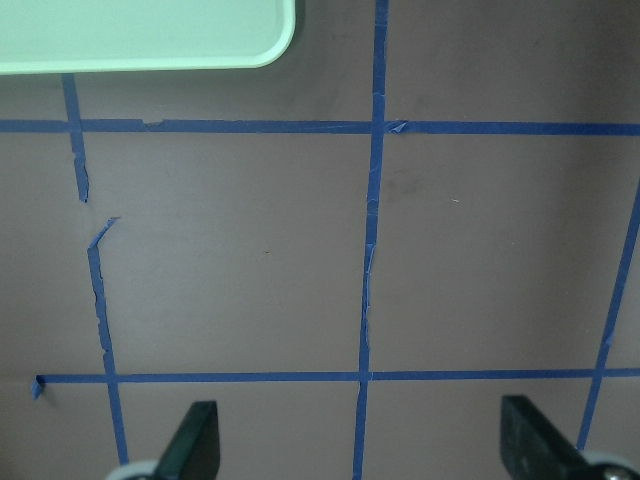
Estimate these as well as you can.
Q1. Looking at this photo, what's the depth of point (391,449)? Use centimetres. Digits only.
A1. 49.1

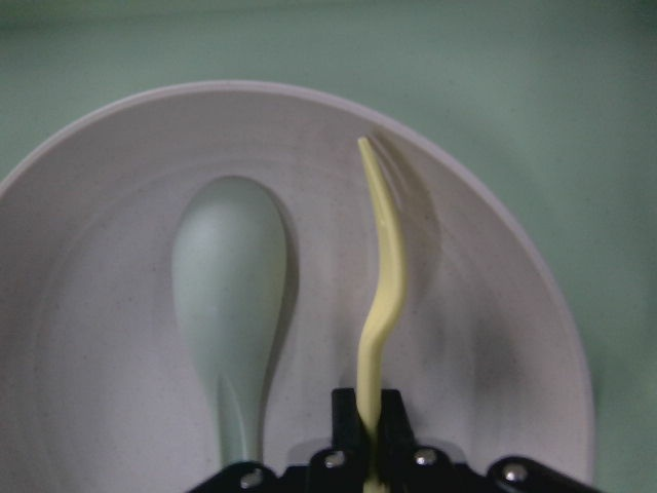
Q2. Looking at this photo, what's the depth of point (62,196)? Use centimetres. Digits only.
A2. 14.5

